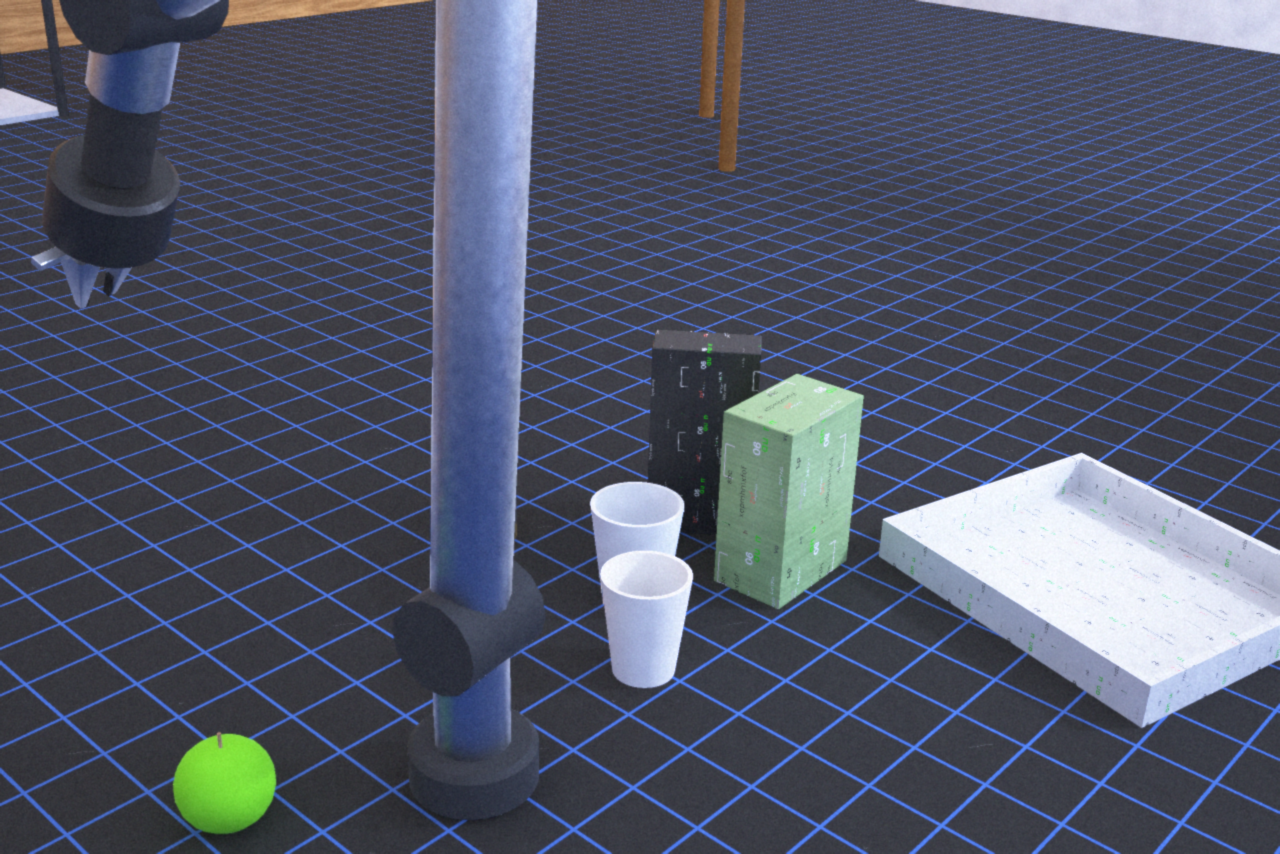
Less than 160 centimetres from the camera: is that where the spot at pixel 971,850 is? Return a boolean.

True

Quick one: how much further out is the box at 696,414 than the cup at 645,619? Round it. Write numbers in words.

Nineteen centimetres

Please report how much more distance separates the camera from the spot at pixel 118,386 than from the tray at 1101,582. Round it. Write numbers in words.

Thirty-one centimetres

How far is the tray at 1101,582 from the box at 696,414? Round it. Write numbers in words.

Thirty-six centimetres

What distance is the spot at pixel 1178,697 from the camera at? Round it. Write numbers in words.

One hundred one centimetres

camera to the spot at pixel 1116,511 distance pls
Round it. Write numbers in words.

One hundred twenty-eight centimetres

